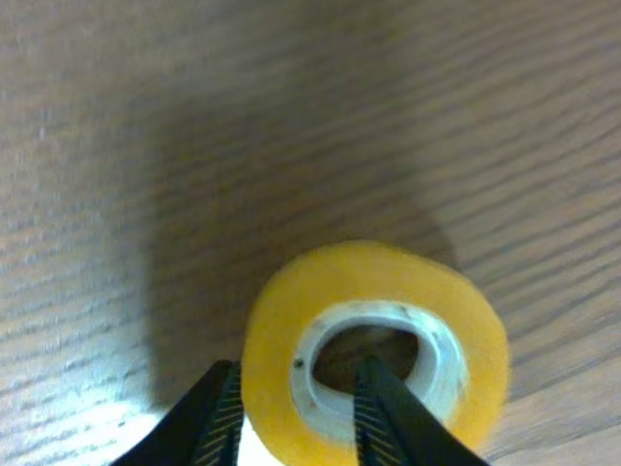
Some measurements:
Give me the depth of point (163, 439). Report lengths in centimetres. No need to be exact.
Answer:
6 cm.
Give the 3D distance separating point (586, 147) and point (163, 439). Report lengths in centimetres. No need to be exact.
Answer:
12 cm.
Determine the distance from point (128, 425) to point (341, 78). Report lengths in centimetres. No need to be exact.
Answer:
10 cm.
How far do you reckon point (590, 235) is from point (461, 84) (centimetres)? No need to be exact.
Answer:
5 cm.
